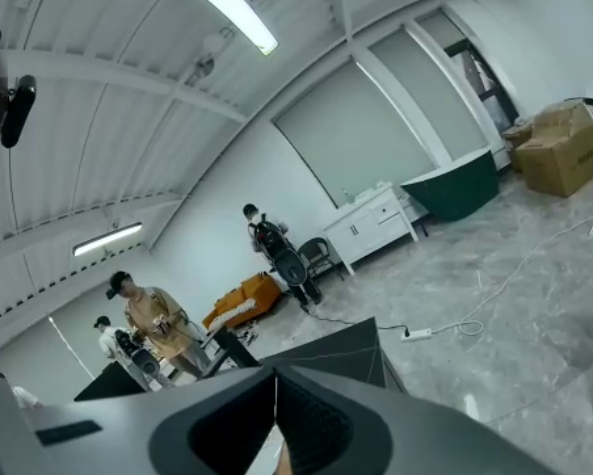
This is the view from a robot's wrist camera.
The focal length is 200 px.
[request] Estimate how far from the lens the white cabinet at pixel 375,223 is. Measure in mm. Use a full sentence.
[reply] In this image, the depth of the white cabinet at pixel 375,223 is roughly 2449 mm.
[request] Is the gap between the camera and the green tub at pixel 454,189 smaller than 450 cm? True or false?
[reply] true
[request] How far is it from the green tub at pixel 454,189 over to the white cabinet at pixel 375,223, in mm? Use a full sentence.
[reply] The green tub at pixel 454,189 and the white cabinet at pixel 375,223 are 1022 mm apart.
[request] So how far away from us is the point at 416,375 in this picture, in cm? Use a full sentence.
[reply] The estimated depth of the point at 416,375 from the camera is 87.2 cm.
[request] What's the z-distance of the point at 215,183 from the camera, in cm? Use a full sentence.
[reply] The camera sees the point at 215,183 at a depth of 347.9 cm.
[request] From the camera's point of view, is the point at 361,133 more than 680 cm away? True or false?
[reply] false
